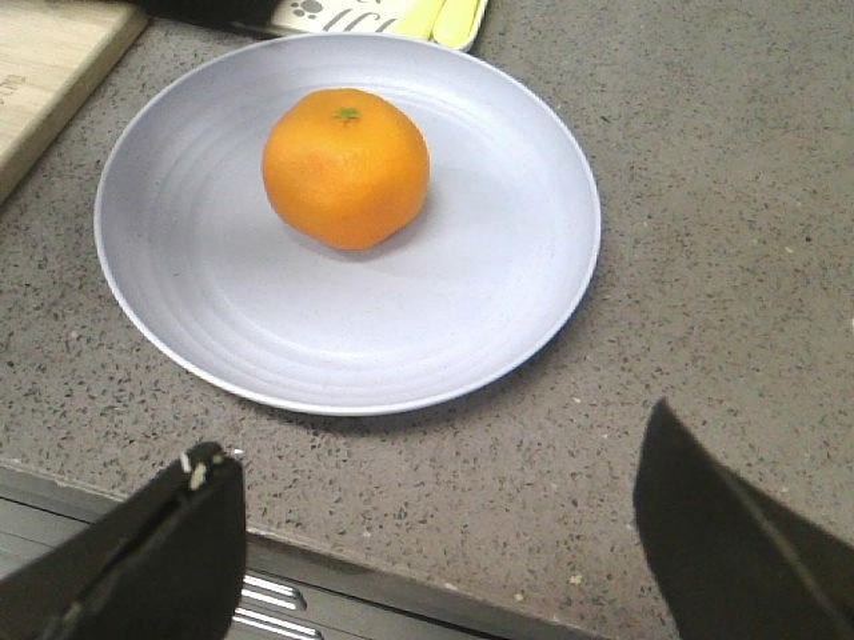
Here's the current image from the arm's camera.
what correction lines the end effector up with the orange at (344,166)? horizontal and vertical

Left 3.7 centimetres and up 2.9 centimetres.

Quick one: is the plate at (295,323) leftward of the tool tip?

Yes.

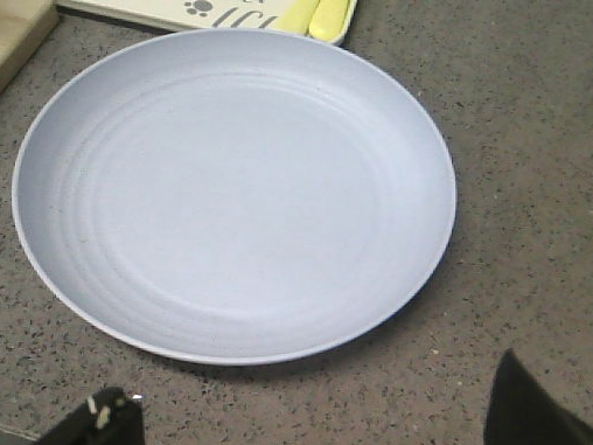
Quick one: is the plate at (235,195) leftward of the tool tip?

Yes.

